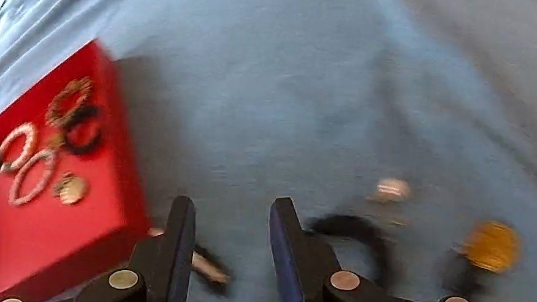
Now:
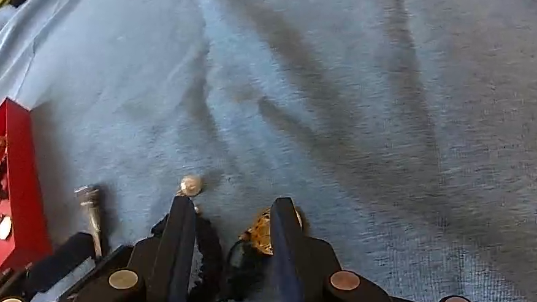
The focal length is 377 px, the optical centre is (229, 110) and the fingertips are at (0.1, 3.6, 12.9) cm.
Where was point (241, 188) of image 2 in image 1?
[452, 202]
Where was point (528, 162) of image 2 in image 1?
out of view
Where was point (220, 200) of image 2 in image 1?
[430, 211]
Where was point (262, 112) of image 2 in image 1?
[474, 130]
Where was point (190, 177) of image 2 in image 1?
[392, 181]
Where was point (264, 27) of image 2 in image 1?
[463, 45]
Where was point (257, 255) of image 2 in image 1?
[477, 270]
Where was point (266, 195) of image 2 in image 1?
[482, 213]
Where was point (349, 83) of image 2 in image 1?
out of view
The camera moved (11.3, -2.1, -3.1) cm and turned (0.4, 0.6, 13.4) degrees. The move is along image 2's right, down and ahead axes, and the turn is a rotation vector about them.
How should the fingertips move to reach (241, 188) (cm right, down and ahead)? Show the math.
In image 1: (452, 202)
Lens distortion: too large to triangulate
Depth by eye ~ 19.3 cm
Right of the camera = (x - centre x) * depth / focal length = (241 - 229) * 19.3 / 377 = 0.6 cm
Down from the camera = (y - centre y) * depth / focal length = (188 - 110) * 19.3 / 377 = 4.0 cm
Offset = (right, down, depth) - fingertips = (0.6, 4.0, 19.3) - (0.1, 3.6, 12.9) = (0.5, 0.4, 6.4) cm
Is that point where the fingertips would close? no
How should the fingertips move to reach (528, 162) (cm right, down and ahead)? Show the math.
In image 1: out of view, so can't triangulate
Depth by eye ~ 11.2 cm
Right of the camera ~ 11.7 cm
Down from the camera ~ 2.0 cm
Offset = (right, down, depth) - fingertips = (11.7, 2.0, 11.2) - (0.1, 3.6, 12.9) = (11.6, -1.6, -1.7) cm
Is that point where the fingertips would close? no
